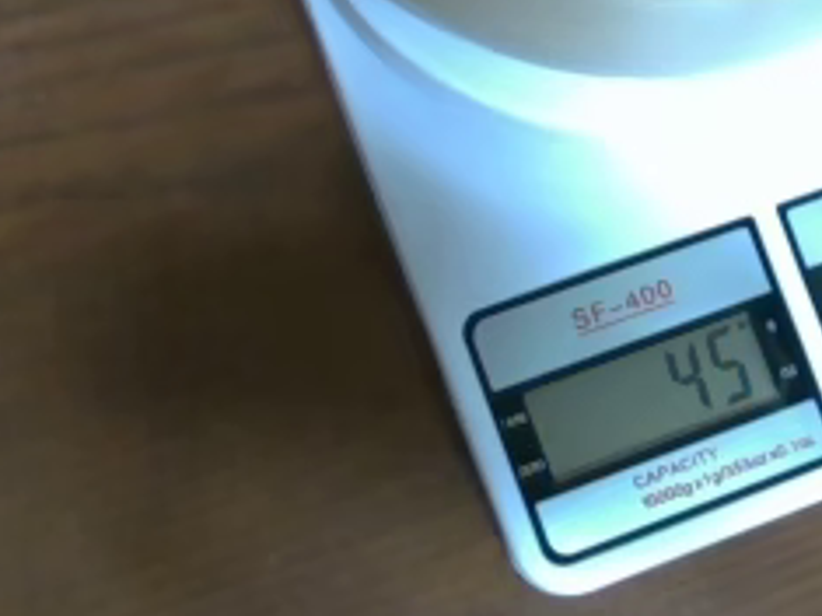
Laying a cloth over one half of the frame, right or left, which half leaves the display uncovered?

left

If I push the display from its left side, will it move toward the centre or away from the centre of the photo?

away from the centre

